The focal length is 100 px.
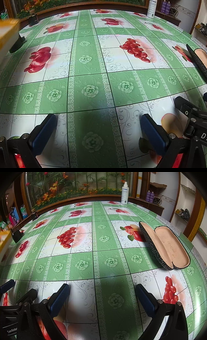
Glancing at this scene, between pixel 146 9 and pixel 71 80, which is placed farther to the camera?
pixel 146 9

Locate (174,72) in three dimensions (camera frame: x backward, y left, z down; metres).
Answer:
(-0.169, -0.150, -0.025)

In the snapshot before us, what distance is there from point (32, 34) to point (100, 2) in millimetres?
984

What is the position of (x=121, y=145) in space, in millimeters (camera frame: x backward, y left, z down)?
(-93, -21, 67)

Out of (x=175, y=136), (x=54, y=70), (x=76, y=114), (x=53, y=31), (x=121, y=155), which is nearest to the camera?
(x=175, y=136)

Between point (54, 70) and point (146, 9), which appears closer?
point (54, 70)

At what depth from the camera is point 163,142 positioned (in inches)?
2.28

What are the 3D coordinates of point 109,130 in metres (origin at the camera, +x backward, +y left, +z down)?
(-0.103, -0.007, 0.053)

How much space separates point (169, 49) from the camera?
0.730 feet

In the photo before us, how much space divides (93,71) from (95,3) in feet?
3.73

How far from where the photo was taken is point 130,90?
0.14 metres

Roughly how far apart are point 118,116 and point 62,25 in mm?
353

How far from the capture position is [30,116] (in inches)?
4.12

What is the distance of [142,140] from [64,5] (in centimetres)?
128.3

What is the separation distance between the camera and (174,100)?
12.9cm

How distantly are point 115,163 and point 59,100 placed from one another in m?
0.10

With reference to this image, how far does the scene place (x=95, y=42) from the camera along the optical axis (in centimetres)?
21.2

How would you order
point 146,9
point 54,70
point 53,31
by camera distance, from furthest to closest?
point 146,9 → point 53,31 → point 54,70

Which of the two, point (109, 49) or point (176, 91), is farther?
point (109, 49)

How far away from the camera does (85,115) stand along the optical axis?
113mm

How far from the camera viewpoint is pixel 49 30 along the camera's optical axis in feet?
0.90

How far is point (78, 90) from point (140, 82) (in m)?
0.09

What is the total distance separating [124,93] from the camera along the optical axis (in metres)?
0.13
